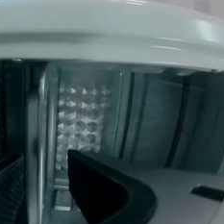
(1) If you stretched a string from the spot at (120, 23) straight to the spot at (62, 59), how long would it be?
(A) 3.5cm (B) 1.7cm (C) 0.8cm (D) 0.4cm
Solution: (A)
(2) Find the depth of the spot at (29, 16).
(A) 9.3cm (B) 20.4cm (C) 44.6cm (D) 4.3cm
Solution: (D)
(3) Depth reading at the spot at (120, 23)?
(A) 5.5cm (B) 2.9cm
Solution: (A)
